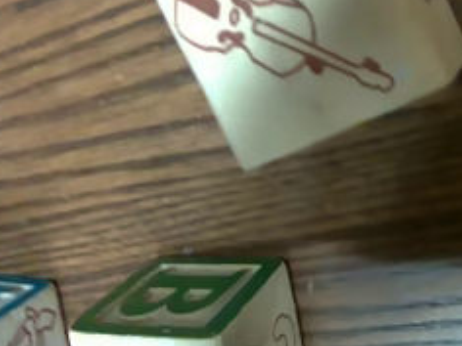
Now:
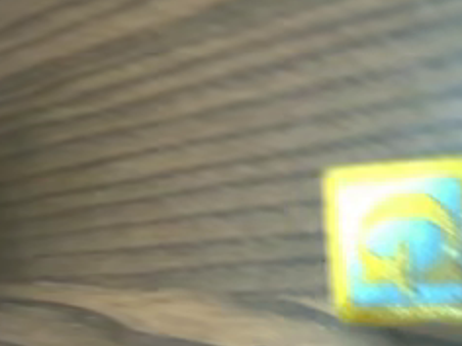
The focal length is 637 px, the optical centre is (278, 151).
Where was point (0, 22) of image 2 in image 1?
out of view
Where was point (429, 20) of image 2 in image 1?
out of view
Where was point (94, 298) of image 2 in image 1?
out of view
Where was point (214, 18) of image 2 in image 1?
out of view
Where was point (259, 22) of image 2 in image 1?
out of view
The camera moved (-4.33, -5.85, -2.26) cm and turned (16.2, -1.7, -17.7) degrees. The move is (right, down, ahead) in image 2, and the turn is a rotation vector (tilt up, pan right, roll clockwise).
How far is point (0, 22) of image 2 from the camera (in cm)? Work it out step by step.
In image 1: out of view, so can't triangulate
Depth ~ 21.0 cm
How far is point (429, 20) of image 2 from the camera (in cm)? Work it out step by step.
In image 1: out of view, so can't triangulate
Depth ~ 15.0 cm
